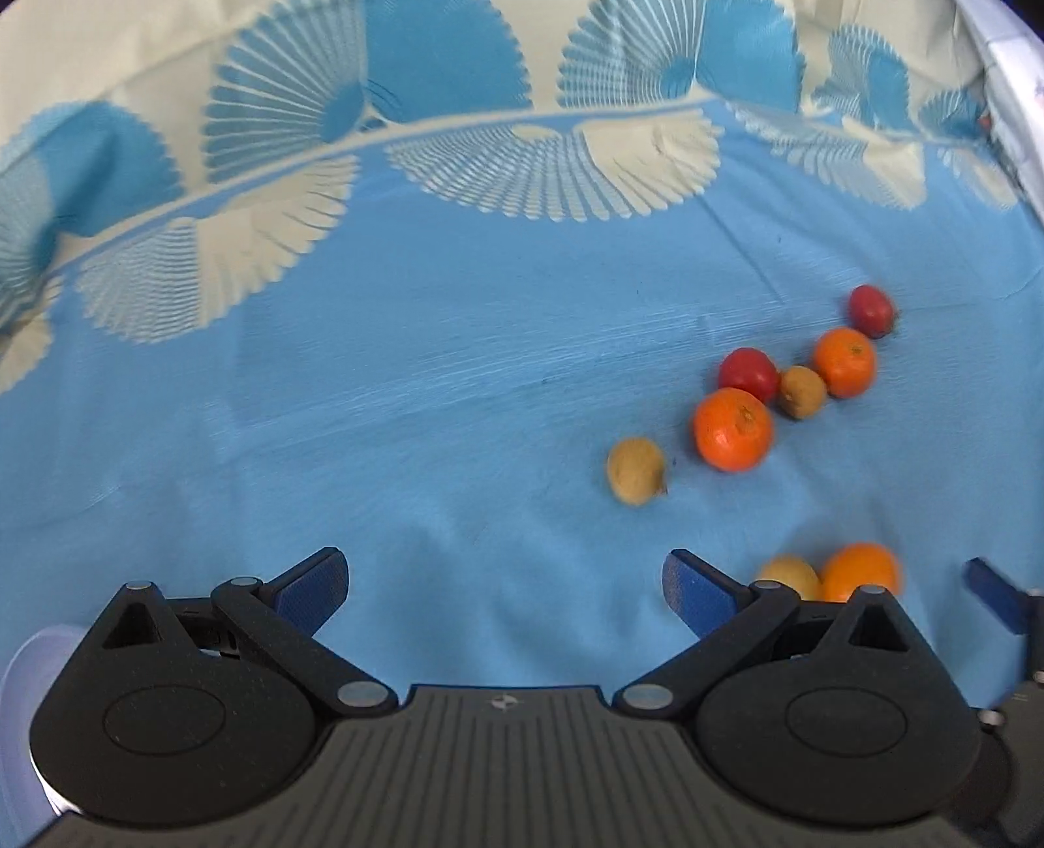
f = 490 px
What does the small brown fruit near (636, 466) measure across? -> 2.5 centimeters.
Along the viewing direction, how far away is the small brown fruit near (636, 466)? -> 19.2 centimeters.
